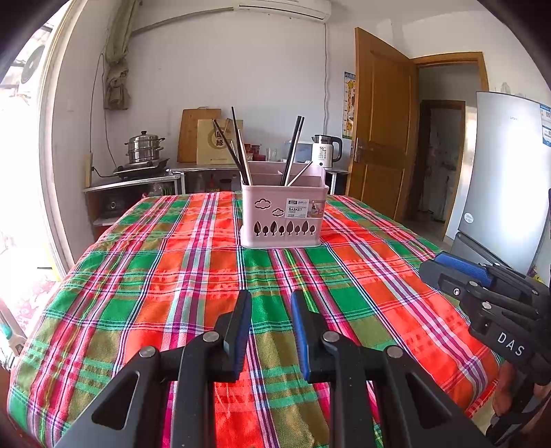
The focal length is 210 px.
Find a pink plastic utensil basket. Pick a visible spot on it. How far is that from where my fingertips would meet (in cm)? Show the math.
Where the fingertips would meet: at (272, 296), depth ≈ 13.1 cm
Pink plastic utensil basket: at (280, 216), depth ≈ 35.0 cm
Forward = object depth - fingertip depth = 35.0 - 13.1 = 21.9 cm
Right of the fingertips ≈ 1.2 cm
Down from the fingertips ≈ -7.5 cm
Straight-line distance = √(forward² + right² + down²) = √(21.9² + 1.2² + (-7.5)²) = 23.2 cm
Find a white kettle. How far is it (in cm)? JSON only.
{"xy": [322, 148], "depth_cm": 127.2}
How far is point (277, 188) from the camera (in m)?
0.326
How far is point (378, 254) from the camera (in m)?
0.363
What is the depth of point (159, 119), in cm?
130.3
